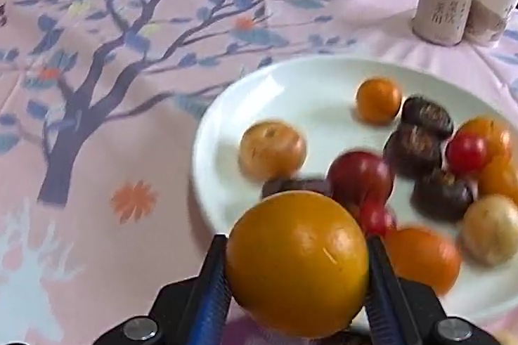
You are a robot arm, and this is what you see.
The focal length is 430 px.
Query: If the round yellow fruit @ column 295, row 261 is struck on the side facing away from the small orange @ column 420, row 254, which way does it get knocked from the camera's view, right or left?
Result: Right
Query: A curtain drawn sideways across the camera's view hides the round yellow fruit @ column 295, row 261 sooner than the small orange @ column 420, row 254. Was it drawn from the left or right?
Result: Left
Query: Is the claim 'the round yellow fruit @ column 295, row 261 is nearer the camera than the small orange @ column 420, row 254' true?
Result: Yes
